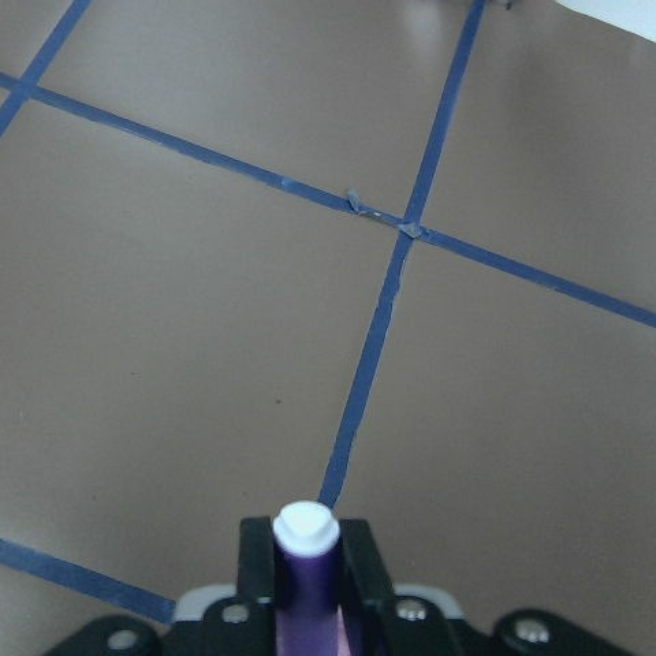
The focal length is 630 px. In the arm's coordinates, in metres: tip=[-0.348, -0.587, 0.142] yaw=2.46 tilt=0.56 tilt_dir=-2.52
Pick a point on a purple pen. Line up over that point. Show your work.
Purple pen: at (304, 526)
Going straight down, the gripper lands at: (304, 557)
Gap right in the image: about -0.004 m
Gap up in the image: about 0.005 m
Image right, in the arm's axes = (cos(yaw), sin(yaw)) = (cos(2.46), sin(2.46)) = (-0.777, 0.630)
Image up, in the arm's axes = (-sin(yaw), cos(yaw)) = (-0.630, -0.777)
Move = gap right * image right + gap up * image up = -0.004 * (-0.777, 0.630) + 0.005 * (-0.630, -0.777) = (0.000, -0.006) m
Goal = tip + move = (-0.348, -0.587) + (0.000, -0.006) = (-0.348, -0.593) m
Length of the move = sqrt(0.000^2 + (-0.006)^2) = 0.006 m
Already lined up (within 0.02 m)? 0.006 < 0.02, so yes
